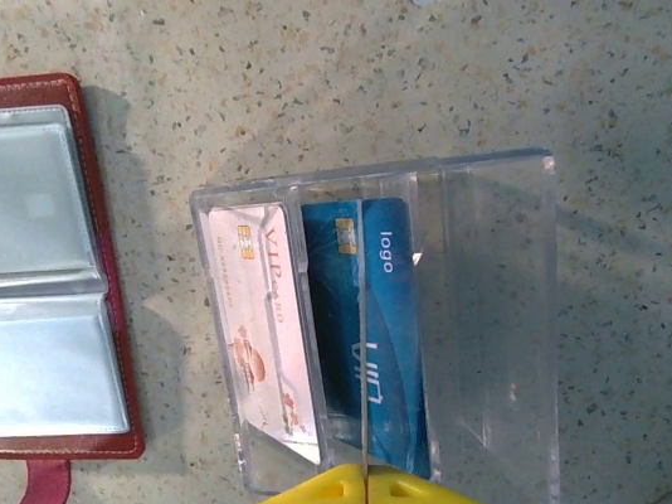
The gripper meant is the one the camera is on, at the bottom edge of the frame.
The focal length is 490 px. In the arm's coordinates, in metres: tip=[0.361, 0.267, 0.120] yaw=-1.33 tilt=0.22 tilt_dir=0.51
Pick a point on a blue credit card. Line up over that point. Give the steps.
Blue credit card: at (397, 403)
Spot straight below the gripper: (378, 372)
Offset right in the picture ≈ 0.006 m
Offset up in the picture ≈ -0.010 m
Picture right, in the arm's axes = (cos(yaw), sin(yaw)) = (cos(-1.33), sin(-1.33)) = (0.238, -0.971)
Picture up, in the arm's axes = (-sin(yaw), cos(yaw)) = (0.971, 0.238)
Move = offset right × picture right + offset up × picture up = 0.006 × (0.238, -0.971) + (-0.010) × (0.971, 0.238) = (-0.008, -0.008) m
Target = tip + move = (0.361, 0.267) + (-0.008, -0.008) = (0.353, 0.259) m
Length of the move = √((-0.008)² + (-0.008)²) = 0.011 m
Lined up to begin with (within 0.02 m)? 0.011 < 0.02, so yes
